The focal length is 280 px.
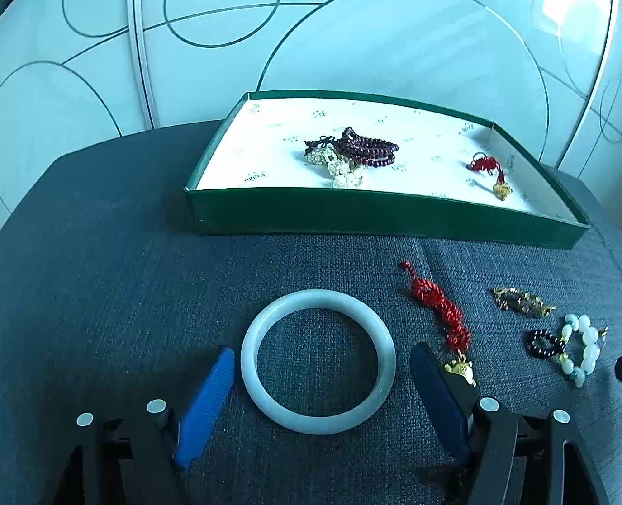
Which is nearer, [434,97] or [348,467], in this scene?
[348,467]

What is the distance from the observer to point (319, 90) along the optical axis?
286mm

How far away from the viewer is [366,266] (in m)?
0.157

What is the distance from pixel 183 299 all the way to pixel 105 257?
0.268ft

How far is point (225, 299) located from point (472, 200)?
21.2 centimetres

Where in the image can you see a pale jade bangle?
(318, 361)

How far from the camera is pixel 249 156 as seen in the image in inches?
9.27

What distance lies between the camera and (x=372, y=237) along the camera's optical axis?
173mm

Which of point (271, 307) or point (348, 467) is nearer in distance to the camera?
point (348, 467)

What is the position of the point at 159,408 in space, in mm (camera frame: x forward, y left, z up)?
(63, 46, -45)

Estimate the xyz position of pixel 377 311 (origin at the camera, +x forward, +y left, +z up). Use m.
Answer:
(0.137, -0.034, -0.030)

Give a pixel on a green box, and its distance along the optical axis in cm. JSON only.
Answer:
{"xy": [379, 217], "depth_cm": 16.1}

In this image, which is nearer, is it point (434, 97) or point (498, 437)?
point (498, 437)

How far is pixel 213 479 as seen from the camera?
0.079m

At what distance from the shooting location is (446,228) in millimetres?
167

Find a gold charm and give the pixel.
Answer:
(461, 370)

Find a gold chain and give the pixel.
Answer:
(521, 301)

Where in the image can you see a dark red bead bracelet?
(367, 147)

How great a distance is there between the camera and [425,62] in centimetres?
28.1

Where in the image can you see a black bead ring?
(544, 343)

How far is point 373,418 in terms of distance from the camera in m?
0.101

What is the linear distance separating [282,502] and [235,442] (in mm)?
33

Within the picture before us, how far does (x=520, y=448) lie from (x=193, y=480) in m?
0.122
